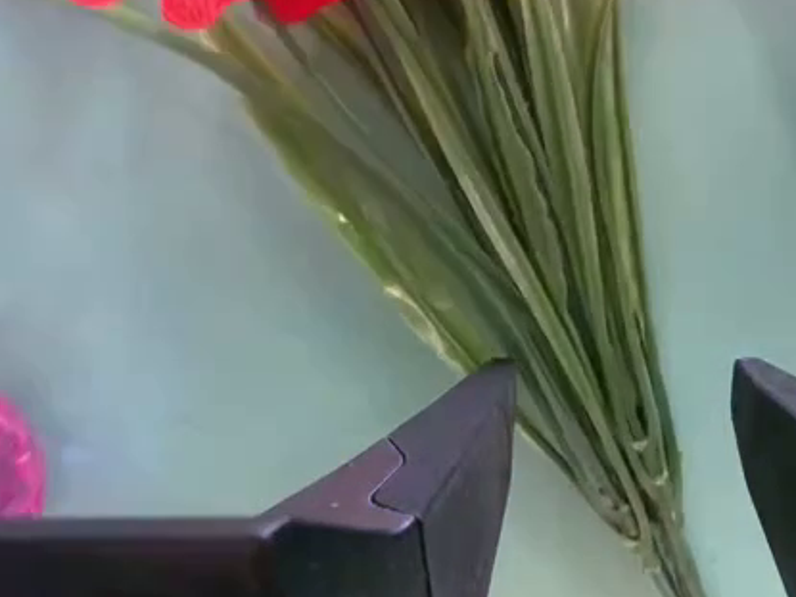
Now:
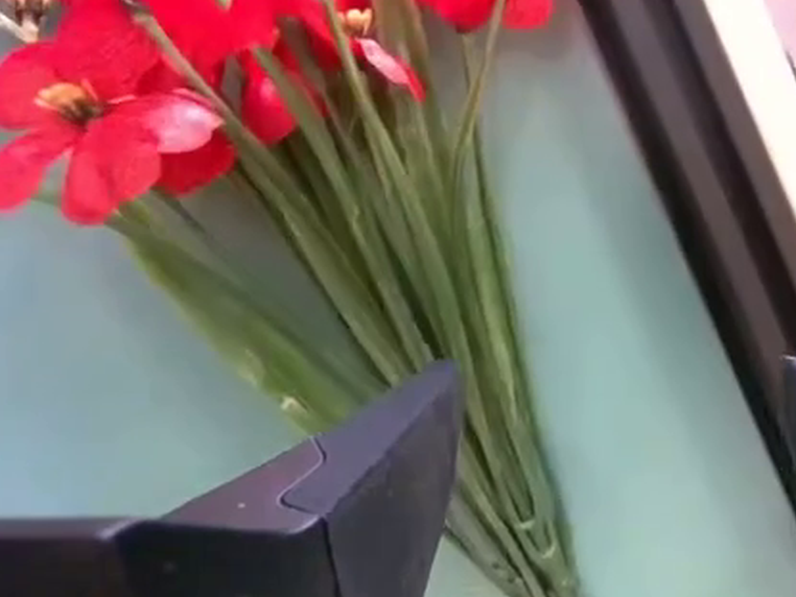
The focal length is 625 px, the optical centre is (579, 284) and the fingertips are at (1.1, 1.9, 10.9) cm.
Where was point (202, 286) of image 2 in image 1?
[324, 158]
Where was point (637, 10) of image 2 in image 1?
out of view
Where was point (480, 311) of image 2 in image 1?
[608, 203]
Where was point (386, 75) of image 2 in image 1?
out of view
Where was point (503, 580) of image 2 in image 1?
[608, 507]
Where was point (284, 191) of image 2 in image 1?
[406, 38]
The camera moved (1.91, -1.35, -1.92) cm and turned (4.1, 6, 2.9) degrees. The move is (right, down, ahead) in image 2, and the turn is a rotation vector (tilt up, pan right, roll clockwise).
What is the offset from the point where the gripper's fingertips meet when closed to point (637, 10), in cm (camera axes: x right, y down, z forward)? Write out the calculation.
In image 1: out of view, so can't triangulate
Depth by eye ~ 13.6 cm
Right of the camera = (x - centre x) * depth / focal length = (637 - 579) * 13.6 / 625 = 1.3 cm
Down from the camera = (y - centre y) * depth / focal length = (10 - 284) * 13.6 / 625 = -6.0 cm
From the fingertips = (right, down, depth) - fingertips = (1.3, -6.0, 13.6) - (1.1, 1.9, 10.9) = (0.2, -7.9, 2.7) cm
Between the fingers? no
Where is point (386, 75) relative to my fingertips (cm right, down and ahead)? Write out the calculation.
In image 1: out of view, so can't triangulate
Depth by eye ~ 11.0 cm
Right of the camera = (x - centre x) * depth / focal length = (386 - 579) * 11.0 / 625 = -3.4 cm
Down from the camera = (y - centre y) * depth / focal length = (75 - 284) * 11.0 / 625 = -3.7 cm
From the fingertips = (right, down, depth) - fingertips = (-3.4, -3.7, 11.0) - (1.1, 1.9, 10.9) = (-4.5, -5.6, 0.1) cm
Between the fingers? no
